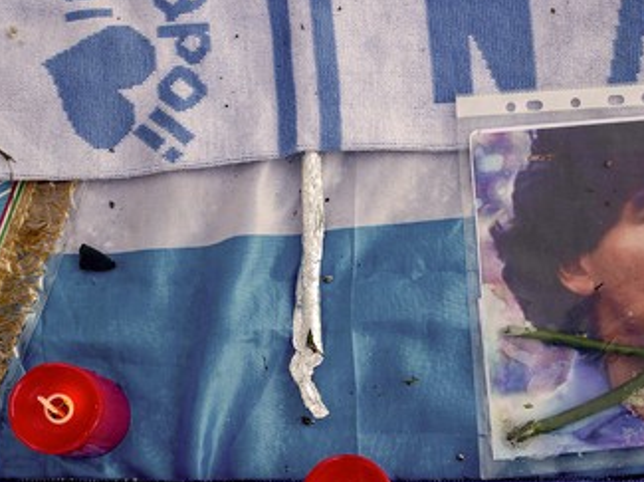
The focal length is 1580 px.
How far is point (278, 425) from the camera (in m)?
0.895
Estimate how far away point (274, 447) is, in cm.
89.5
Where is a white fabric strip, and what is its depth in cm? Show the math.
Pixel: (310, 288)
Opposite edges: (308, 411), (314, 151)
Apparent size = √((314 - 308)² + (411 - 151)²) = 260 px
Actual size ≈ 14.6 cm
Depth = focal length · actual size / apparent size = 1580 · 14.6 / 260 = 88.7 cm
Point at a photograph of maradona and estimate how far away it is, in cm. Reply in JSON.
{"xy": [633, 270], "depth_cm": 88.8}
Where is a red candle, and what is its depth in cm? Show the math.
Pixel: (68, 411)
Opposite edges: (10, 399), (127, 423)
Apparent size = √((127 - 10)² + (423 - 399)²) = 119 px
Actual size ≈ 6.5 cm
Depth = focal length · actual size / apparent size = 1580 · 6.5 / 119 = 86.3 cm
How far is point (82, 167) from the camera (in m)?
0.899
